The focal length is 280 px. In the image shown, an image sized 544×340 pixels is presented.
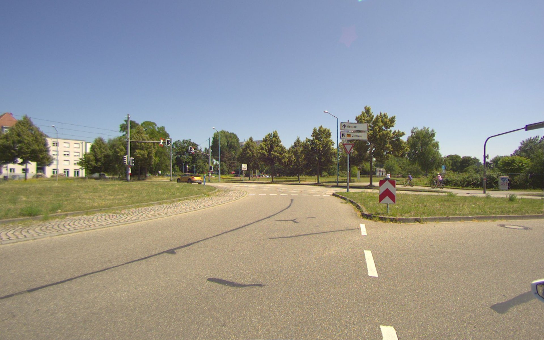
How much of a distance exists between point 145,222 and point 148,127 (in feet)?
206

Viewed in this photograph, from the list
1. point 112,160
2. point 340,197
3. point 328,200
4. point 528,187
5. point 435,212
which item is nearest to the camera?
point 435,212

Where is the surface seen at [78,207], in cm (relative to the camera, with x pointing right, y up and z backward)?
(-623, -108, -890)

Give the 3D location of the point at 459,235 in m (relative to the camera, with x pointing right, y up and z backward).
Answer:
(4.49, -1.48, -6.76)

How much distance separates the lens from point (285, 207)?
11.6m

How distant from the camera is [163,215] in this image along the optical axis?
8878 millimetres

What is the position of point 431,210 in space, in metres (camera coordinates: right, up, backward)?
(5.41, -1.28, -9.61)

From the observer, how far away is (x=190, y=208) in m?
10.4

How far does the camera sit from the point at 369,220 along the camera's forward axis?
8644mm

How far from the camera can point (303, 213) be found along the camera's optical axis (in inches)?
387

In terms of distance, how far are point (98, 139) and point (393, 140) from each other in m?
64.3

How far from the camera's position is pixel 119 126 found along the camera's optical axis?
6543cm

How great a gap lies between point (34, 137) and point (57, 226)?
206 ft

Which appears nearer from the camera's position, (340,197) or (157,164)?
(340,197)

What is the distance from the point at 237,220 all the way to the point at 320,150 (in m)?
36.8

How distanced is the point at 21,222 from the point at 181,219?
3783 mm

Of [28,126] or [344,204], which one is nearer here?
[344,204]

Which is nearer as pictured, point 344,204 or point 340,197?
point 344,204

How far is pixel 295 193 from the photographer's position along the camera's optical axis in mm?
19295

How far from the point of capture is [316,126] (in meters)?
45.1

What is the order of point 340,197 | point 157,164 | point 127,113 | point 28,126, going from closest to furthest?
point 340,197
point 127,113
point 28,126
point 157,164

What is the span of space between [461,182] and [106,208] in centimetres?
4111

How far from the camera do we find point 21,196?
11606 millimetres
